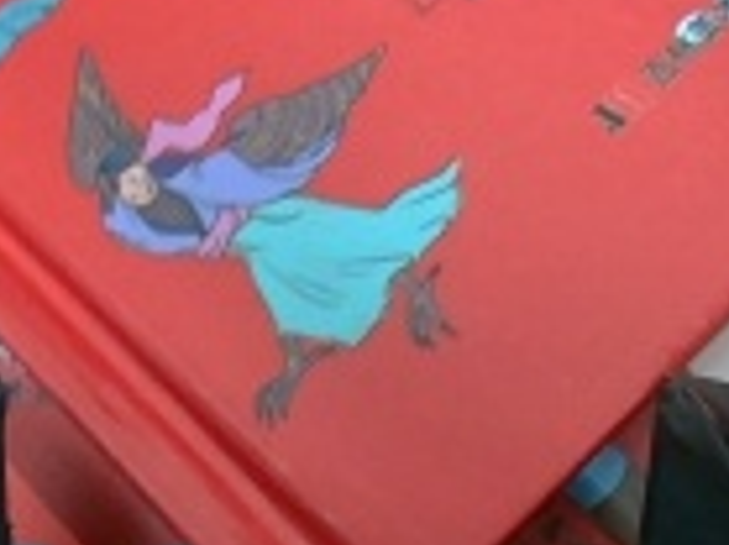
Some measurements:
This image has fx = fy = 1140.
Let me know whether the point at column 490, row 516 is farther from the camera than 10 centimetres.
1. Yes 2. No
2.

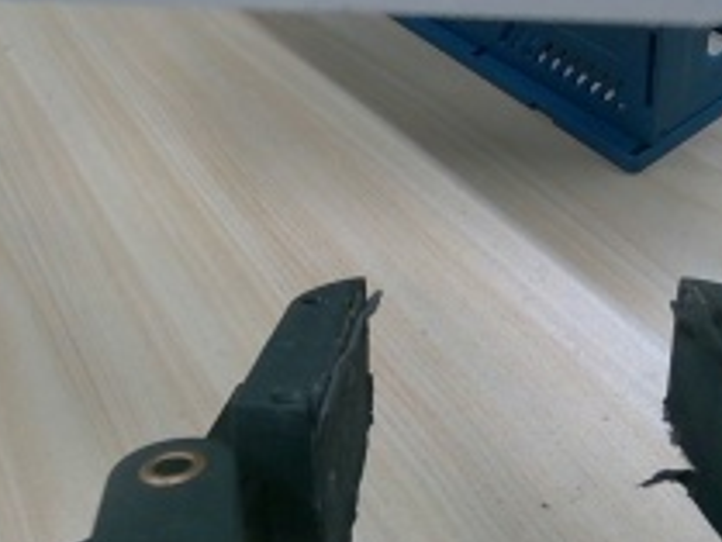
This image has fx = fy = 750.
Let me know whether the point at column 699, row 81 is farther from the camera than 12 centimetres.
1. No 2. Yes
2.

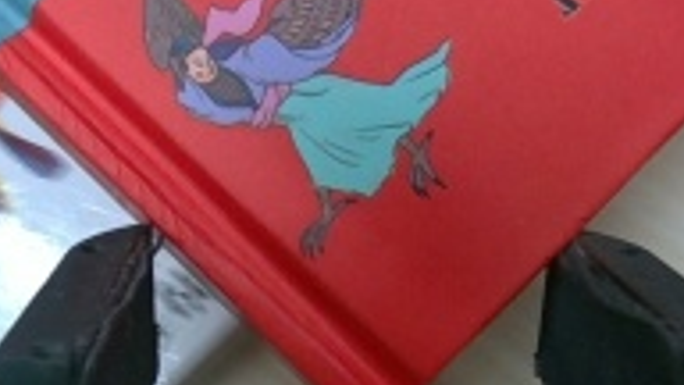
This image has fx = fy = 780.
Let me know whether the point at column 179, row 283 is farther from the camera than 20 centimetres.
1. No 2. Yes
1.

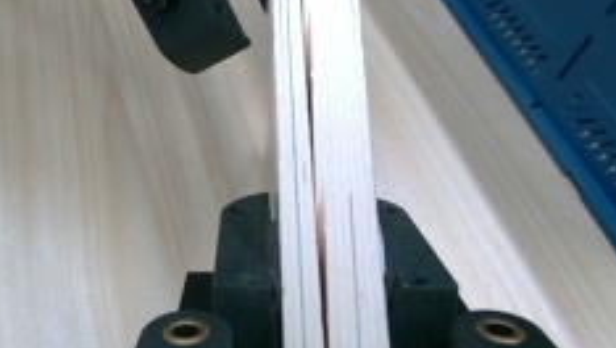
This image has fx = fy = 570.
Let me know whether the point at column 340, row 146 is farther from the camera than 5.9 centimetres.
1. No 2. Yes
2.

